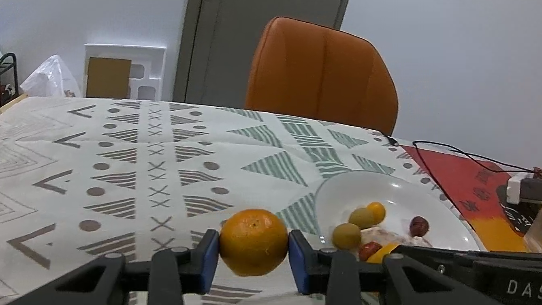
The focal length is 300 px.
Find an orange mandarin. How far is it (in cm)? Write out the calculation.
Position in the image: (254, 242)
Edges: (253, 209), (253, 276)
Apparent size = 276 − 209 = 67 px
Physical size ≈ 3.2 cm
Distance from the camera = focal length × physical size ÷ apparent size = 300 × 3.2 ÷ 67 = 14.3 cm
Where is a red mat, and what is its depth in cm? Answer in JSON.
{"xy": [473, 178], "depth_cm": 53.6}
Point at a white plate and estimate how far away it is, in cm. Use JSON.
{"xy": [457, 230], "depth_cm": 29.1}
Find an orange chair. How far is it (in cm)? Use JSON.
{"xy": [323, 75], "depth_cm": 78.5}
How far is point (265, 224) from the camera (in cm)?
13.7
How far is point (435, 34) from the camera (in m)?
0.951
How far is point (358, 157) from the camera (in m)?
0.448
